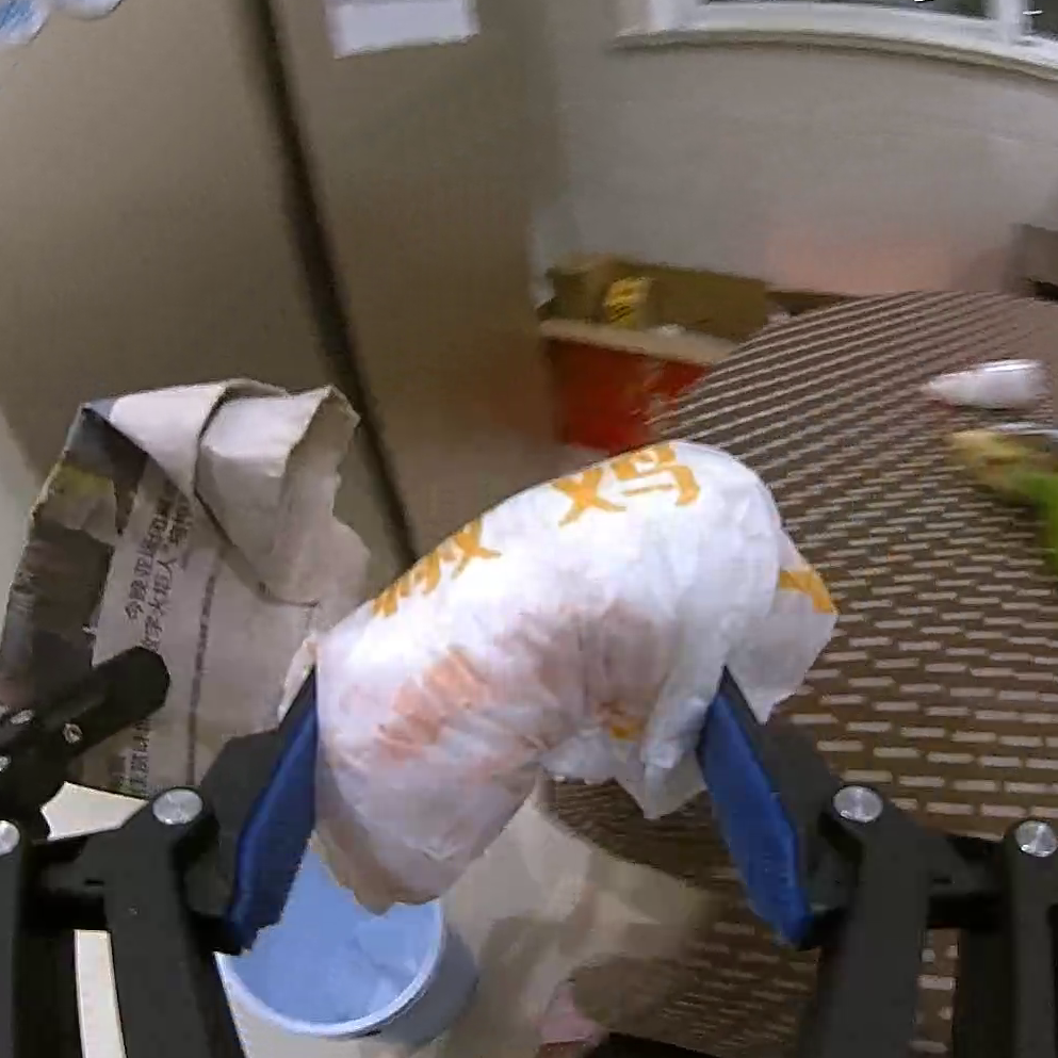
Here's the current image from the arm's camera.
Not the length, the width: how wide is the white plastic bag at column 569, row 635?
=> roughly 0.052 metres
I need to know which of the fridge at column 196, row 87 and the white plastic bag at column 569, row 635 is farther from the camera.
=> The fridge lies farther out.
